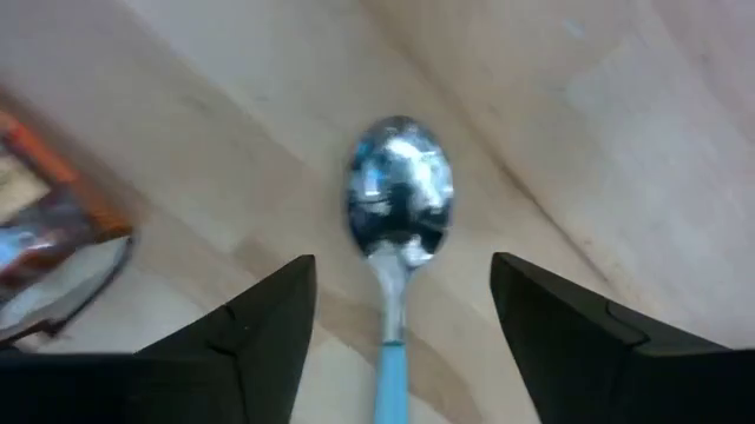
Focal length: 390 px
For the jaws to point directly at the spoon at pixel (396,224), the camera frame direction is up.
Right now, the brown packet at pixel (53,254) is 9.5 centimetres from the gripper tips.
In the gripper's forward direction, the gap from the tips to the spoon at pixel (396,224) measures 0.5 centimetres.
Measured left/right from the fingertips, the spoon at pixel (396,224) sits 0.4 centimetres to the left.
